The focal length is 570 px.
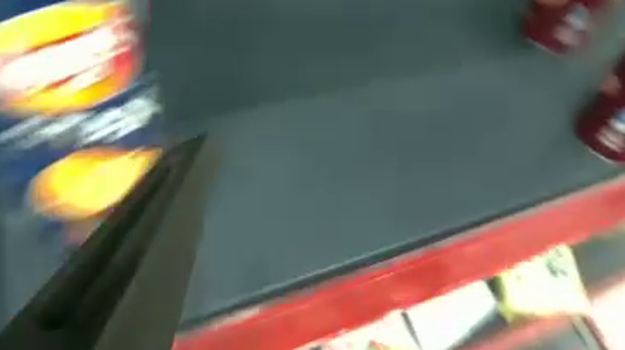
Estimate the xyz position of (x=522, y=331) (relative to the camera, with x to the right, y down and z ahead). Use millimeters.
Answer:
(303, 227, 774)

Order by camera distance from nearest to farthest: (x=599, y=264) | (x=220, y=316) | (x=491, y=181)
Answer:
1. (x=220, y=316)
2. (x=491, y=181)
3. (x=599, y=264)

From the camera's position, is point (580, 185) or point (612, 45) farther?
point (612, 45)

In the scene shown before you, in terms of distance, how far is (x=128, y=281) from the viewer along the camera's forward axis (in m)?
0.09

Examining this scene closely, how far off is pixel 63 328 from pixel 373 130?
0.34m

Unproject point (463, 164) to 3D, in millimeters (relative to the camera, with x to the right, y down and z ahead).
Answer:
(110, -7, 396)

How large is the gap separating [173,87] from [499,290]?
1.869 feet

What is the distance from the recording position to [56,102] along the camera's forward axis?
0.670 ft

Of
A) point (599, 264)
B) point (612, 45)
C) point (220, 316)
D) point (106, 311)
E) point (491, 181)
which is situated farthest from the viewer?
point (599, 264)

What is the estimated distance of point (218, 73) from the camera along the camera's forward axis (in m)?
0.43

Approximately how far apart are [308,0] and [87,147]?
1.014 feet

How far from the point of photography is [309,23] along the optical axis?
0.47 metres

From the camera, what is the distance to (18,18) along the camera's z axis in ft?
0.58

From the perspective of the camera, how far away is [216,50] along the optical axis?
44.1 cm

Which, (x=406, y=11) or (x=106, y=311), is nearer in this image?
(x=106, y=311)

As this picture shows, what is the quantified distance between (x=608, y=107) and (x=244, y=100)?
0.27 meters

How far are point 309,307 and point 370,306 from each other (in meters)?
0.04

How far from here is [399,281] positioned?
0.34 metres

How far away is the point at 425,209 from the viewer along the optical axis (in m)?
0.37

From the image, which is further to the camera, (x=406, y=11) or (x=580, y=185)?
(x=406, y=11)

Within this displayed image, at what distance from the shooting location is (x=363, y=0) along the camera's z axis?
1.635 ft

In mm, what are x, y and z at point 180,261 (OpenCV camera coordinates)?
(-24, 16, 111)

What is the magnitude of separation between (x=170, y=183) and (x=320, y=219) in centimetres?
24.7
